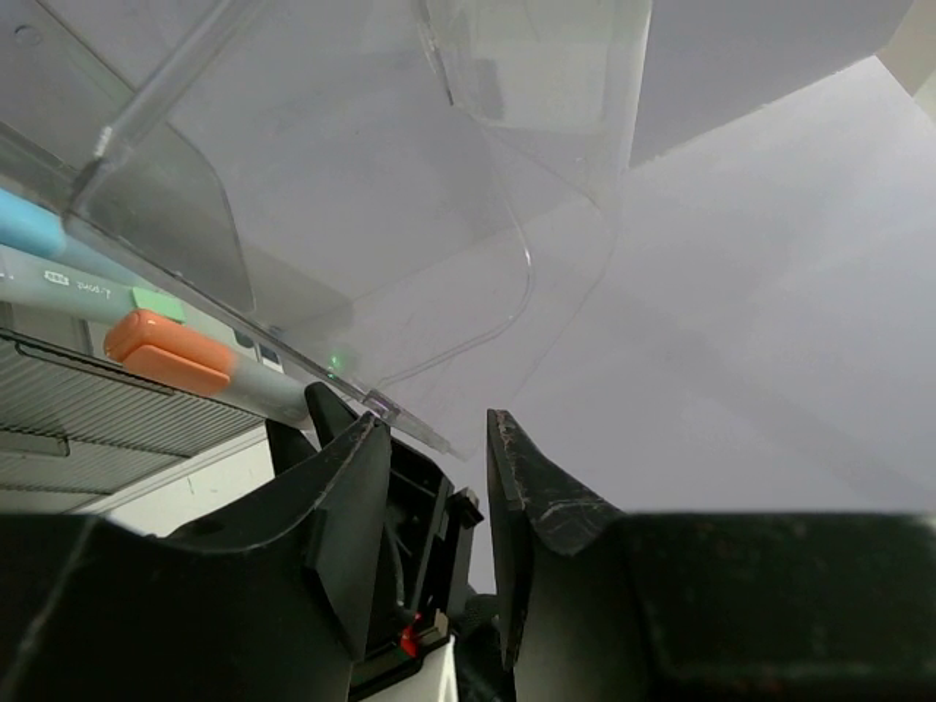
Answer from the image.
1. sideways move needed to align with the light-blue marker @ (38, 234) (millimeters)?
173 mm left
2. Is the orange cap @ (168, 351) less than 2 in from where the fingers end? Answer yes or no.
no
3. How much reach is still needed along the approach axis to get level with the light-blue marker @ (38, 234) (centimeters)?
11.0 cm
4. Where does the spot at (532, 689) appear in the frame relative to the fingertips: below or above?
below
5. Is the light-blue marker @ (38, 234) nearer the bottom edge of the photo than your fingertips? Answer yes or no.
no
